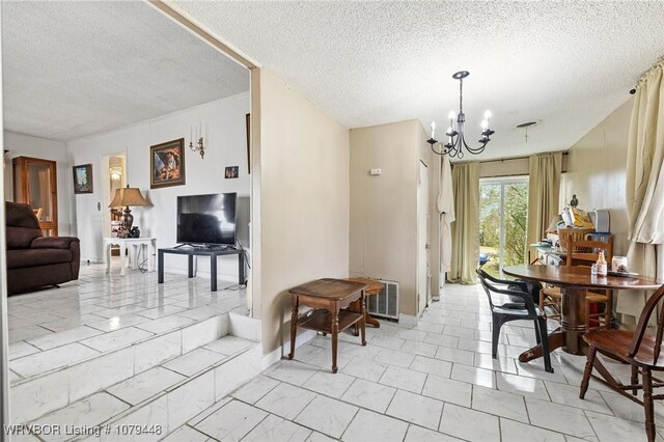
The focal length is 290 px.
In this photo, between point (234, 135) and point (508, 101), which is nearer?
point (508, 101)

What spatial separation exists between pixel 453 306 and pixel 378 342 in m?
1.85

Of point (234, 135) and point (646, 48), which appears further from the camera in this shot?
point (234, 135)

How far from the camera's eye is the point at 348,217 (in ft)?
12.9

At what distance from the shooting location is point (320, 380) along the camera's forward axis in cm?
230

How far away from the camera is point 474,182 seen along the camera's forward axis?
581 cm

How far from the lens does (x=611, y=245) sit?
298 centimetres

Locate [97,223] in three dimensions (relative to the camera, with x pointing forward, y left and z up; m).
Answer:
(5.31, 4.27, -0.05)

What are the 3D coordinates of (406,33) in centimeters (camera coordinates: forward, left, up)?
(195, -49, 125)

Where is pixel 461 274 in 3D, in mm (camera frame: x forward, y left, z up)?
(5906, -2610, -1080)

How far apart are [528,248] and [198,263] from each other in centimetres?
574

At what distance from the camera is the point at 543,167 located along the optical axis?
5.33 metres

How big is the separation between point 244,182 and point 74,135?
12.8 feet

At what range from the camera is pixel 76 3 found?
1.97 metres

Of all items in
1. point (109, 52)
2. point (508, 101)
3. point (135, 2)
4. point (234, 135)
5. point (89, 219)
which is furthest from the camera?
point (89, 219)

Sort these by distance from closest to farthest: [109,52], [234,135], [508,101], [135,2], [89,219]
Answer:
1. [135,2]
2. [109,52]
3. [508,101]
4. [234,135]
5. [89,219]

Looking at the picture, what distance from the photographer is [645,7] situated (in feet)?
5.64

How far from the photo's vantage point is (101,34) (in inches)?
90.1

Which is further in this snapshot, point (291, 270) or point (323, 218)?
point (323, 218)

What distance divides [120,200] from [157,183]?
548mm

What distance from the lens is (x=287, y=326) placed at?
109 inches

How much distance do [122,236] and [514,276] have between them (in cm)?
514

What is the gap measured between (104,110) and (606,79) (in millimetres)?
5721
